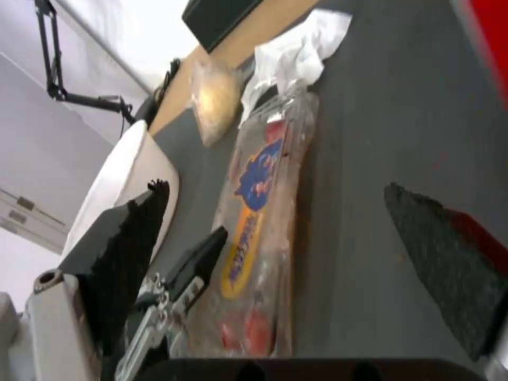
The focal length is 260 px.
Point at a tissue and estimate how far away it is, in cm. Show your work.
Pixel: (293, 56)
Edges: (244, 90), (349, 23)
Span in the image = sqrt((349 - 244)^2 + (90 - 23)^2) = 125 px
Physical span ≈ 16.4 cm
Depth = focal length * physical span / span in the image = 260 * 16.4 / 125 = 34.1 cm
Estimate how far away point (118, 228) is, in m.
0.09
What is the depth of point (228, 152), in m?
0.38
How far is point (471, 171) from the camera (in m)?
0.17
